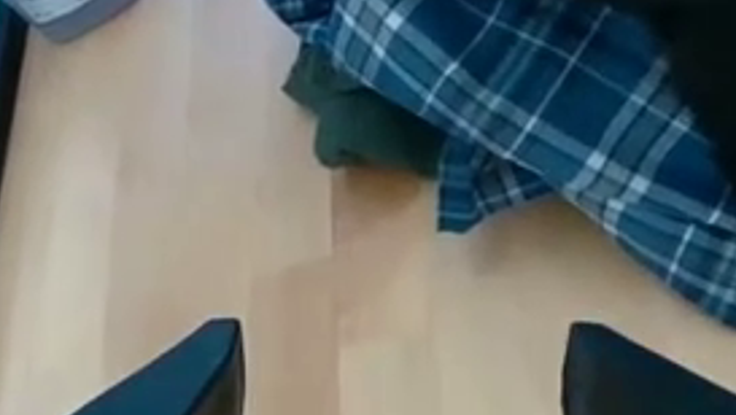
How far is point (481, 251) from point (651, 146) (mm)?
around 101 mm
What's the depth to point (675, 327) (mm)?
around 349 mm
Answer this for the image: point (481, 251) closer to the camera than point (443, 60)? Reply YES or NO.
NO
How far is point (675, 327) from point (389, 130) (mm)?
around 151 mm
Going by depth from the camera, is point (373, 324) the nearer one relative to point (651, 146)? Reply YES or NO.
NO
how far is point (443, 60) from point (373, 324) in real life
Measure in mm.
around 133 mm
How far is point (421, 381) from where the picture was taken (mm)?
around 381 mm
